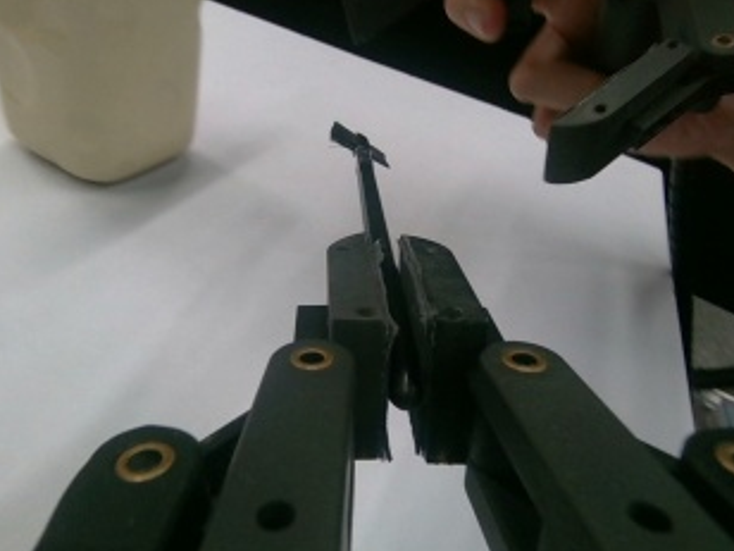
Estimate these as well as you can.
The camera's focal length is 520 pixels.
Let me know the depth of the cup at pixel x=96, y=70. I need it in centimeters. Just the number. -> 22.2
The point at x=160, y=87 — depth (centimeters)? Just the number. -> 25.4
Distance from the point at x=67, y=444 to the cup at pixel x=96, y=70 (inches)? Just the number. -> 6.3
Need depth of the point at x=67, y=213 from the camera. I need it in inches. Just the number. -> 9.6
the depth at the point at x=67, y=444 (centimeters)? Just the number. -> 16.3
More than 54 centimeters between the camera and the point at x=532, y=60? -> No
